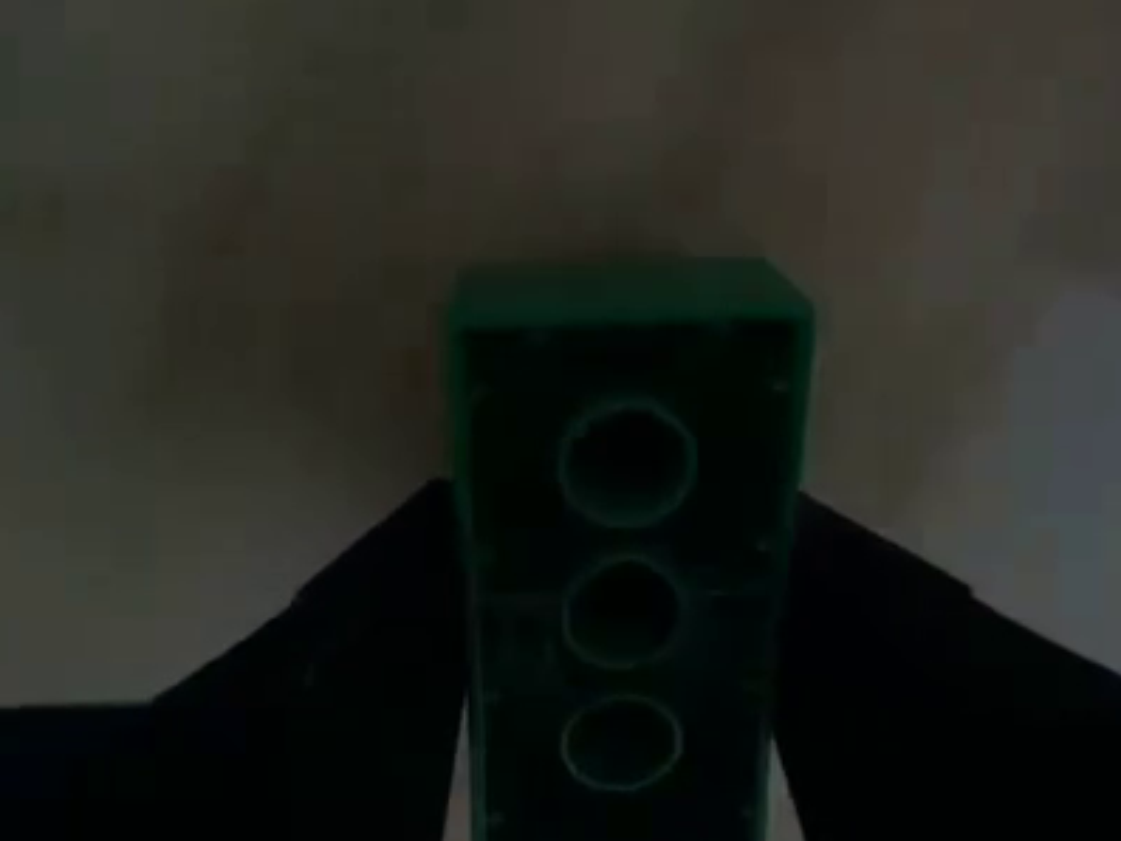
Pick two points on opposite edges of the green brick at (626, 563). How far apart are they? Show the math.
Actual span: about 3.1 cm
Edges: (461, 563), (789, 563)
Span in the image = 789 - 461 = 328 px
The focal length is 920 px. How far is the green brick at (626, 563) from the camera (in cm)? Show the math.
Depth = focal length * actual span / span in the image = 920 * 3.1 / 328 = 8.7 cm
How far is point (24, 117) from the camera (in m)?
0.098
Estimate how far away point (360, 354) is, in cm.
10.8
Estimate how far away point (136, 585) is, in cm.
11.7
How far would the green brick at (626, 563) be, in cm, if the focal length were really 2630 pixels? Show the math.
Depth = focal length * actual span / span in the image = 2630 * 3.1 / 328 = 24.9 cm
